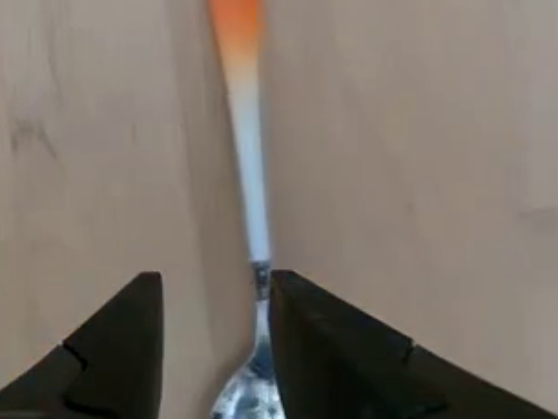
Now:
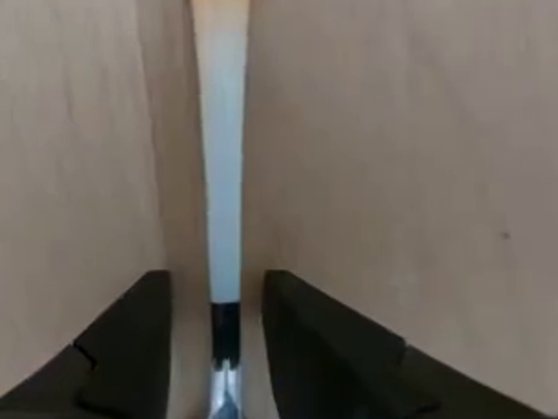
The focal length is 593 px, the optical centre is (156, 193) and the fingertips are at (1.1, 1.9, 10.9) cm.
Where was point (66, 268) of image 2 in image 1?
[134, 248]
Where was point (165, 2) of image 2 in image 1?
[194, 77]
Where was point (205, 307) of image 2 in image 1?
[246, 265]
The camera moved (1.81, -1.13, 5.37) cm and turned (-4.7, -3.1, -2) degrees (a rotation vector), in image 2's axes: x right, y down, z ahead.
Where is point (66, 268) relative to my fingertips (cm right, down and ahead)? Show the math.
In image 1: (134, 248)
Lens distortion: small
Without the rotation = (134, 248) rotated by (4.7, 3.1, 2) degrees = (165, 199)
Parallax in x = 165 − 66 = 99 px
Pixels from centre = 165 − 156 = 9 px
Depth = (focal length × move right − pixels from centre × move ahead) ÷ parallax = (593 × 1.81 − 9 × 5.37) ÷ 99 = (1073.33 − 48.33) ÷ 99 = 1025 ÷ 99 = 10.4 cm
Right of the camera = (x − centre x) × depth ÷ focal length = (66 − 156) × 10.4 ÷ 593 = -1.6 cm
Down from the camera = (y − centre y) × depth ÷ focal length = (268 − 193) × 10.4 ÷ 593 = 1.3 cm
From the fingertips = (right, down, depth) − fingertips = (-1.6, 1.3, 10.4) − (1.1, 1.9, 10.9) = (-2.7, -0.6, -0.5) cm
Would the fingertips close on that exact spot? maybe
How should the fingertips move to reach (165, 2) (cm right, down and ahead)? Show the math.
In image 1: (194, 77)
Lens distortion: small
Without the rotation = (194, 77) rotated by (4.7, 3.1, 2) degrees = (232, 27)
Parallax in x = 232 − 165 = 67 px
Pixels from centre = 232 − 156 = 76 px
Depth = (focal length × move right − pixels from centre × move ahead) ÷ parallax = (593 × 1.81 − 76 × 5.37) ÷ 67 = (1073.33 − 408.12) ÷ 67 = 665.21 ÷ 67 = 9.9 cm
Right of the camera = (x − centre x) × depth ÷ focal length = (165 − 156) × 9.9 ÷ 593 = 0.2 cm
Down from the camera = (y − centre y) × depth ÷ focal length = (2 − 193) × 9.9 ÷ 593 = -3.2 cm
From the fingertips = (right, down, depth) − fingertips = (0.2, -3.2, 9.9) − (1.1, 1.9, 10.9) = (-0.9, -5.1, -1.0) cm
Would the fingertips close on that exact spot? no
